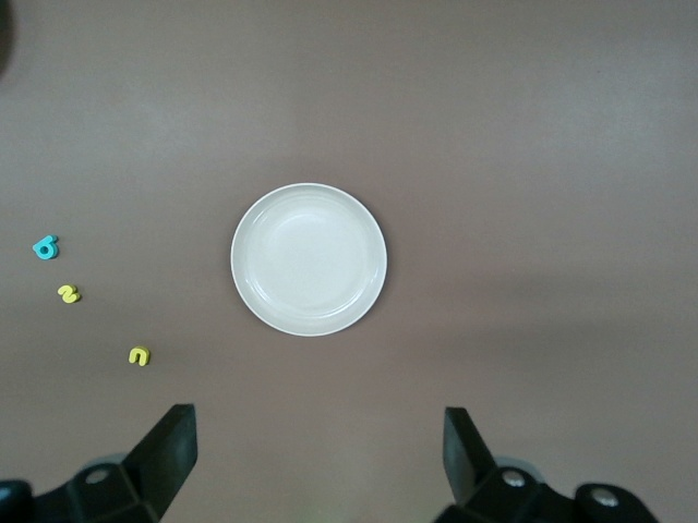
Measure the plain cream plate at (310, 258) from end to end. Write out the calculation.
Real size ≈ 20.0 cm
Edges: (230, 259), (387, 259)
Size in the image = 387 − 230 = 157 px
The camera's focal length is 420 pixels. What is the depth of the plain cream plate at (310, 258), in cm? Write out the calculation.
Depth = focal length × real size / size in the image = 420 × 20.0 / 157 = 53.5 cm
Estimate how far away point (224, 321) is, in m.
0.579
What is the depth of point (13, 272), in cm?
56.9
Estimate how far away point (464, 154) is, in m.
0.534
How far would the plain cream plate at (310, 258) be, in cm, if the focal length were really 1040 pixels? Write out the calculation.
Depth = focal length × real size / size in the image = 1040 × 20.0 / 157 = 132.5 cm
